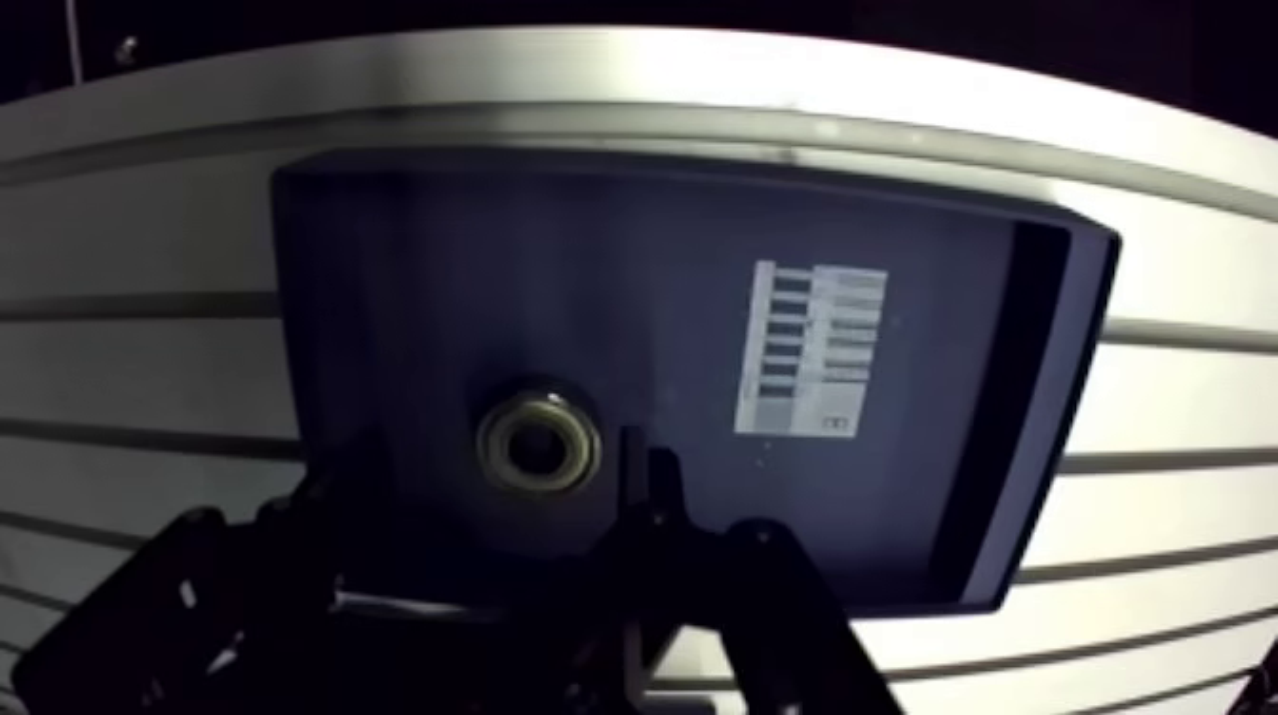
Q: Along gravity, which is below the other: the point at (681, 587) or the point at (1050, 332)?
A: point at (1050, 332)
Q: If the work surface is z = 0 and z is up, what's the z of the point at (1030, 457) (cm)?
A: 2.9
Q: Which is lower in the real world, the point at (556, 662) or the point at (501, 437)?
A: point at (501, 437)
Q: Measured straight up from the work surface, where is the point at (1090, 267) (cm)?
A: 3.0
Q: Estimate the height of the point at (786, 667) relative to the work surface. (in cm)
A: 11.7
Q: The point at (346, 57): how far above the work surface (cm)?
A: 0.0
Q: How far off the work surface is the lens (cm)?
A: 18.5
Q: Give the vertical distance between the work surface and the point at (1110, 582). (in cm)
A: 0.0
